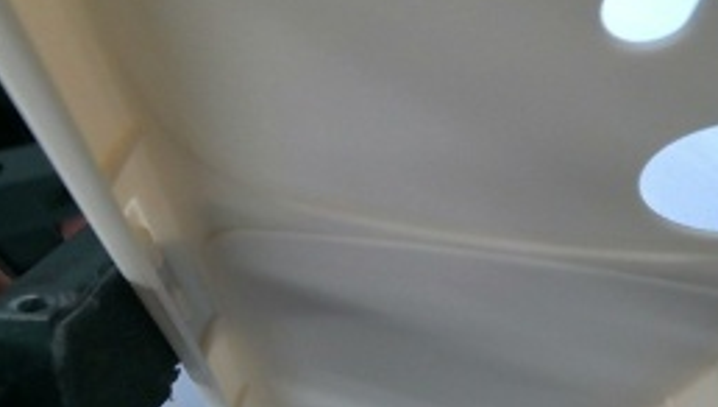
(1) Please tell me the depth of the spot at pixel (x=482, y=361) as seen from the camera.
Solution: 9.9 cm
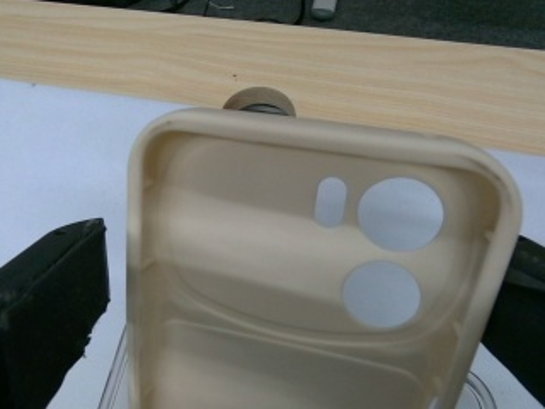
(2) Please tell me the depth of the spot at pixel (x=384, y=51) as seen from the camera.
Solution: 25.4 cm
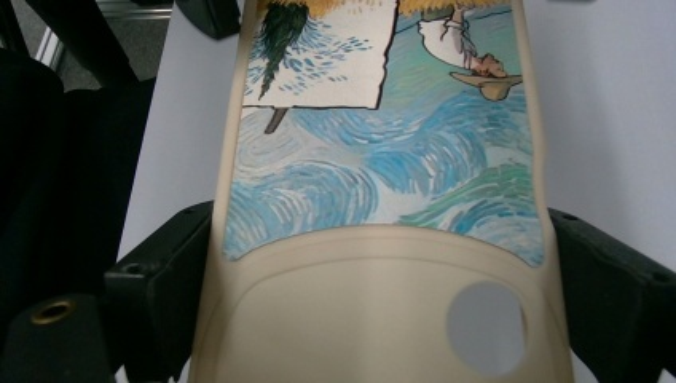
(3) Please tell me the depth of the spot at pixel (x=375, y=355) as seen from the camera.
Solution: 6.2 cm
